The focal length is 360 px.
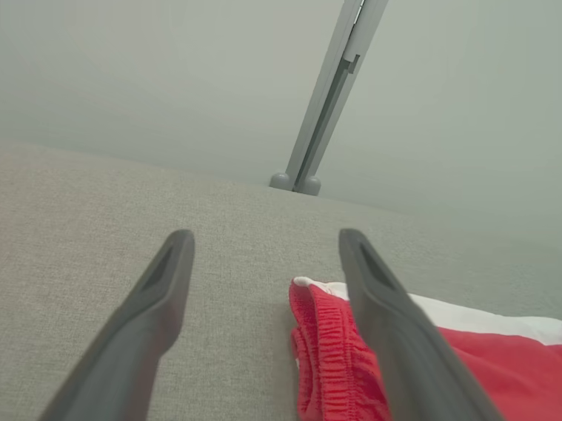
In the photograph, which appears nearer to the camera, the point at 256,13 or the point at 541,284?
the point at 541,284

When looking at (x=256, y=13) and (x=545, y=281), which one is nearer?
(x=545, y=281)

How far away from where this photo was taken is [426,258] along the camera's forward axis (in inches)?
16.06

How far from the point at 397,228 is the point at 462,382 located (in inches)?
16.11

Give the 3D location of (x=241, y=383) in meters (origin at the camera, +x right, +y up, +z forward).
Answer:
(-0.024, -0.105, 0.217)

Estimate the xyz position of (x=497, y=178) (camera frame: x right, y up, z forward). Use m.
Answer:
(0.509, 0.075, 0.863)

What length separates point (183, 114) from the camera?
67.0cm

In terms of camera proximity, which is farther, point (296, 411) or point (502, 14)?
point (502, 14)

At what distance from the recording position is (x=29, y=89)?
60.4 centimetres

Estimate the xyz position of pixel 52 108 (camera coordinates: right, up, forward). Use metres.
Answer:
(-0.406, 0.181, 0.628)

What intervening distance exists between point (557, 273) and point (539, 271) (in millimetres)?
36

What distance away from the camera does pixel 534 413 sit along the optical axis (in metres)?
0.24

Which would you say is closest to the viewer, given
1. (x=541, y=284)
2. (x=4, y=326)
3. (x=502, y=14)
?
(x=4, y=326)

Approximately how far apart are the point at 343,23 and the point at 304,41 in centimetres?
7.2

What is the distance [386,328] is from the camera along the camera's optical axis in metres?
0.07

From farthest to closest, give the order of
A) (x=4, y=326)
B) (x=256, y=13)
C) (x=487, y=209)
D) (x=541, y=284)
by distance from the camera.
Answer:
(x=487, y=209), (x=256, y=13), (x=541, y=284), (x=4, y=326)

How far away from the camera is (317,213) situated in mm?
427

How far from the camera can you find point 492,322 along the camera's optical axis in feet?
1.08

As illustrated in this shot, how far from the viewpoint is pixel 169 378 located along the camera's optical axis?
0.21m

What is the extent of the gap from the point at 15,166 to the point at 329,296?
0.32m

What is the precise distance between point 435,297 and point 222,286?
20.3 centimetres

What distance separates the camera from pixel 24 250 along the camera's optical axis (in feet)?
0.82

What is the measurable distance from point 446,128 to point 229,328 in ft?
2.28
